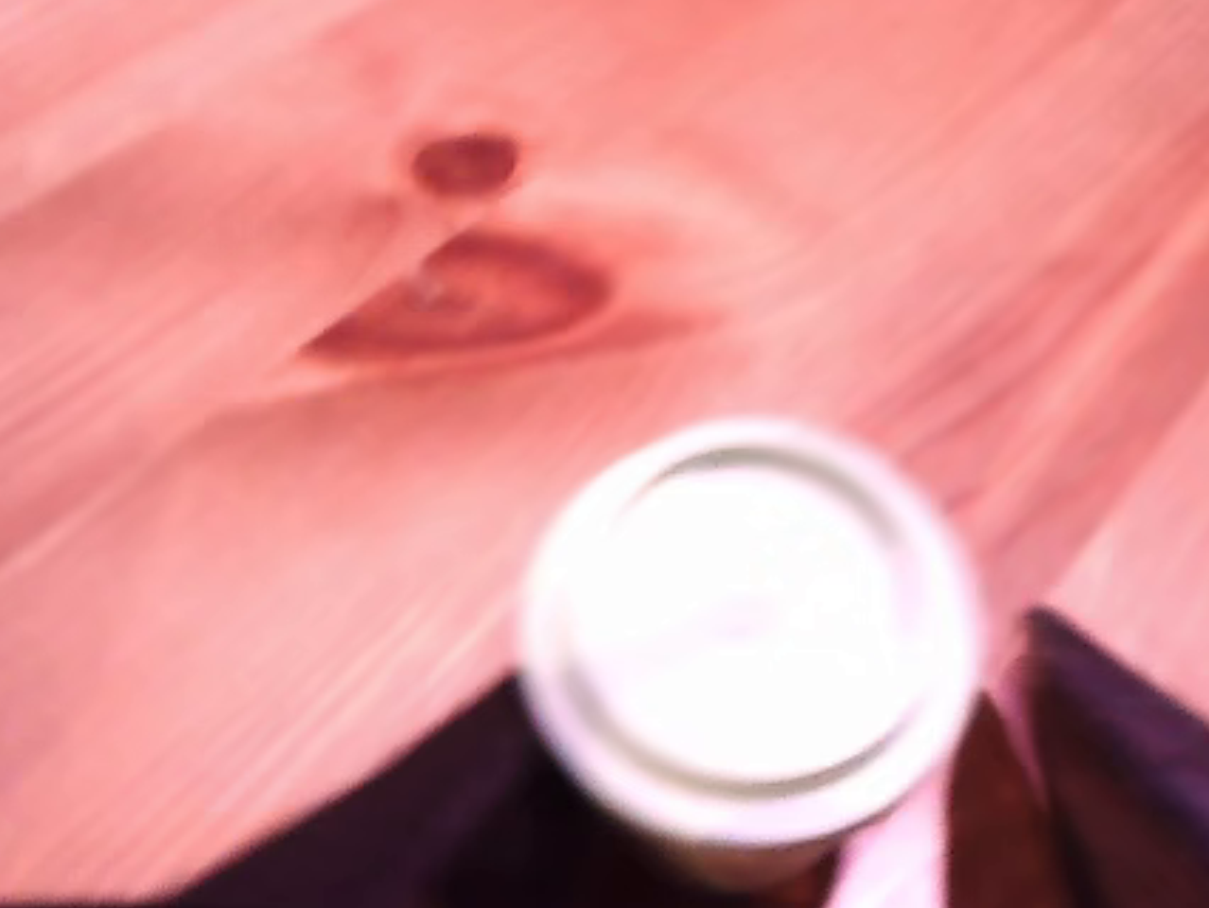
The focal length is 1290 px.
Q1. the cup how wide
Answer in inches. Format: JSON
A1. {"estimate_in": 1.4}

